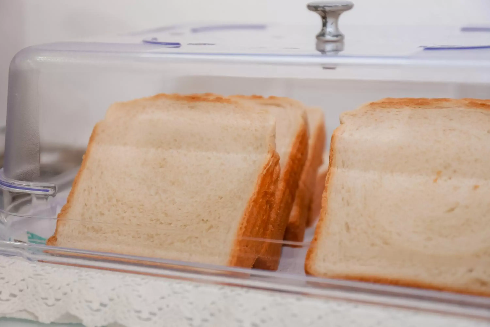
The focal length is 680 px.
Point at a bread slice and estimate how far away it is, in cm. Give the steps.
Location: (175, 182)
Edges: (63, 208), (277, 159)
Apparent size = √((277 − 63)² + (208 − 159)²) = 220 px
Physical size ≈ 11.5 cm
Distance from the camera = focal length × physical size ÷ apparent size = 680 × 11.5 ÷ 220 = 35.5 cm
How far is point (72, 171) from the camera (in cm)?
38.2
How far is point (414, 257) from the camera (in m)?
0.313
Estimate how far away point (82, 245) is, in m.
0.351
